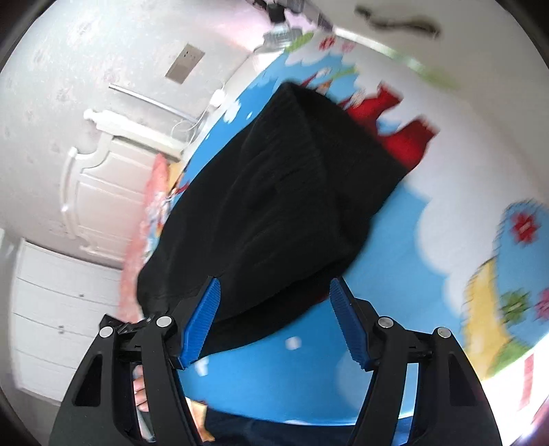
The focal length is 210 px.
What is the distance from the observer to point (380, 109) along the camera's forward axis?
16.3 cm

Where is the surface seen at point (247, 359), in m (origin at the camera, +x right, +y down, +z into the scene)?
(-0.033, 0.153, 0.212)

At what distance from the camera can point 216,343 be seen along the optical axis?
0.795 feet

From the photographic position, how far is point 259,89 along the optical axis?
367mm

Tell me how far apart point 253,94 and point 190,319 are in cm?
43.7

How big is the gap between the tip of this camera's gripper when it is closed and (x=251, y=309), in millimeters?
88

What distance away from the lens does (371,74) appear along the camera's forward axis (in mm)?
177

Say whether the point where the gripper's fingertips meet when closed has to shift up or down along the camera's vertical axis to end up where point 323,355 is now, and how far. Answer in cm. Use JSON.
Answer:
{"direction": "down", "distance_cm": 7.1}

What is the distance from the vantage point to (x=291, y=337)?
0.18 m

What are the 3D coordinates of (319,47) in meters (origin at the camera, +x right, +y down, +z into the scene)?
(0.075, -0.309, 0.260)

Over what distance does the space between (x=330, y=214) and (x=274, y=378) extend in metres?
0.17

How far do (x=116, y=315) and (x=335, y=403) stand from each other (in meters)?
2.54

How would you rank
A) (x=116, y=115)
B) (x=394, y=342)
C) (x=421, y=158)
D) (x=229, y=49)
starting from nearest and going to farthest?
1. (x=394, y=342)
2. (x=421, y=158)
3. (x=229, y=49)
4. (x=116, y=115)

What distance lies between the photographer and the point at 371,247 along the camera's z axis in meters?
0.15

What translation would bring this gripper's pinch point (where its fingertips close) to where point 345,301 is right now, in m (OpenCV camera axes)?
(0.031, -0.002, -0.038)

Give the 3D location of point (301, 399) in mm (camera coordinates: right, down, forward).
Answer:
(24, 161, 150)

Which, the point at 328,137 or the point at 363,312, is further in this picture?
the point at 328,137

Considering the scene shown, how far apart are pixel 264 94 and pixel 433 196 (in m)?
0.35

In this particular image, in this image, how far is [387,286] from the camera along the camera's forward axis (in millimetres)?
133

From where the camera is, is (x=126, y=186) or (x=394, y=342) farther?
(x=126, y=186)

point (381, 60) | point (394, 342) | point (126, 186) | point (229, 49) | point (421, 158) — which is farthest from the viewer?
point (126, 186)

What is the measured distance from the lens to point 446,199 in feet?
0.37

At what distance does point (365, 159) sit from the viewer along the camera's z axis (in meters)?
0.15

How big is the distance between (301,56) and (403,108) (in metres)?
0.26

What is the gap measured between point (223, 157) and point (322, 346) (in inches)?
10.55

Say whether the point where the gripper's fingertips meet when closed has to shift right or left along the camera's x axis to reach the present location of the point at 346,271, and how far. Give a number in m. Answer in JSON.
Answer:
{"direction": "right", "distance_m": 0.055}

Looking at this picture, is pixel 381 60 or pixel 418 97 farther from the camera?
pixel 381 60
